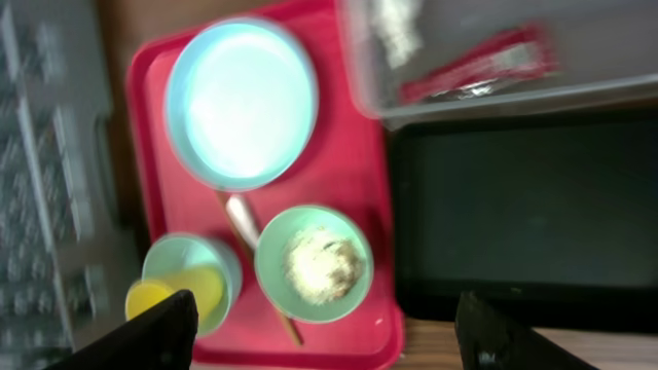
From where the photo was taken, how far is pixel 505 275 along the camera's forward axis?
32.4cm

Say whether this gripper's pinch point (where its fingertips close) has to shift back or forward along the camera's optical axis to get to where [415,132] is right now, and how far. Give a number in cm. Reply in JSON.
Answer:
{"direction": "forward", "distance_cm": 23.0}

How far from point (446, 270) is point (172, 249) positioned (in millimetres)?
306

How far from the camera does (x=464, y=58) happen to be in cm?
31.3

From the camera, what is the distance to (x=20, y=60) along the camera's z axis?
1.149 ft

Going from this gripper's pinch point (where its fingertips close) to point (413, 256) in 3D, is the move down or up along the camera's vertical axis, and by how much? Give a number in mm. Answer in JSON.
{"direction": "down", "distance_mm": 41}

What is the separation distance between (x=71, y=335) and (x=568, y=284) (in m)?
0.515

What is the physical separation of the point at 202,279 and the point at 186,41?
0.276 metres

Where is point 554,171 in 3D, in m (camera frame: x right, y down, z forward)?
(0.211, -0.012, 0.305)

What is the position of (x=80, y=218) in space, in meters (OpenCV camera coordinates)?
(-0.290, 0.041, 0.390)

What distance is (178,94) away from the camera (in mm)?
391

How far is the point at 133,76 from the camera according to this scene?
16.14 inches

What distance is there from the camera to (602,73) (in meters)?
0.288

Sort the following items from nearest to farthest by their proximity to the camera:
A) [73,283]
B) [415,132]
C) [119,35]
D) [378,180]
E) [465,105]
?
[465,105] → [415,132] → [378,180] → [73,283] → [119,35]

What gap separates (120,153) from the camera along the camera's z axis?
44.1 cm

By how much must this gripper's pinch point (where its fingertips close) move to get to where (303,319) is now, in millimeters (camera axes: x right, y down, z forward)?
(-23, 107, 254)

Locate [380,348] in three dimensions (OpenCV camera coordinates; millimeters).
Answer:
(61, 181, 365)

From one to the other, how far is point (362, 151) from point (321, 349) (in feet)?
0.764

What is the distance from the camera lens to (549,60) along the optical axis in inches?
11.74

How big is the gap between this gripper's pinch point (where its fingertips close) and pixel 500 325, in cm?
4.5

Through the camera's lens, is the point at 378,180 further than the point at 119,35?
No

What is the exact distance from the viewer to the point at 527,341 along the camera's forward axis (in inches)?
2.53

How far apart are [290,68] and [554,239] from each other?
0.312 m

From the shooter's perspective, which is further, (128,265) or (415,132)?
(128,265)

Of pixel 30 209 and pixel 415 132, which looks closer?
pixel 415 132

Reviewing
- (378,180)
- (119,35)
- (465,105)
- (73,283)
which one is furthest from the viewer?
(119,35)

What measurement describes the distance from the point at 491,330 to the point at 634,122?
1.064 ft
